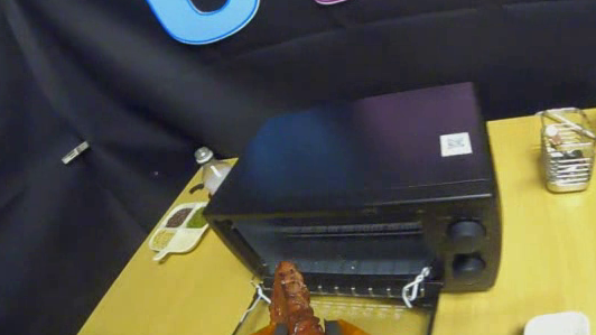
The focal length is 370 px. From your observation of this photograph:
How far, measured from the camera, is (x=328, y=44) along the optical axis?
0.774m

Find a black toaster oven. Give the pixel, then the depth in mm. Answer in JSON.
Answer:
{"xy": [371, 191], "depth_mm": 351}

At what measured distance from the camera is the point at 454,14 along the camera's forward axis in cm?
64.5

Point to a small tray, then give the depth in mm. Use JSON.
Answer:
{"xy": [178, 228], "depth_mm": 758}

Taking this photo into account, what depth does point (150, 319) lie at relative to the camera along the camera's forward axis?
1.893 feet

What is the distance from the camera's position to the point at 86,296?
1.018 metres

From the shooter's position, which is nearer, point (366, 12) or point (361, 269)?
point (361, 269)

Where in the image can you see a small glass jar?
[568,151]

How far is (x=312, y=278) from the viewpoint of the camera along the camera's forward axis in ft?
1.571

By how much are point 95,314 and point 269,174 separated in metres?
0.574

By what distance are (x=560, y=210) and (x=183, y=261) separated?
0.677 metres

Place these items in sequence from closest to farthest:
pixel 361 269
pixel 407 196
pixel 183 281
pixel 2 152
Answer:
pixel 407 196 → pixel 361 269 → pixel 183 281 → pixel 2 152

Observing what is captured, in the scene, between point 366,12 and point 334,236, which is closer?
point 334,236

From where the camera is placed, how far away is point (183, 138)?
107.7 centimetres

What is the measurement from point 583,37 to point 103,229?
150.9cm

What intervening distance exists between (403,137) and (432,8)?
1.473ft

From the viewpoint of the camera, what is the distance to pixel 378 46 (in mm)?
747

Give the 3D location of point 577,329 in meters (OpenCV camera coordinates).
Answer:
(0.286, 0.188, 0.256)

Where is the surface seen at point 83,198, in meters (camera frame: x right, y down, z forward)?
(-0.721, 0.116, 1.080)

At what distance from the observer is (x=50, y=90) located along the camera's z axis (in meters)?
0.980
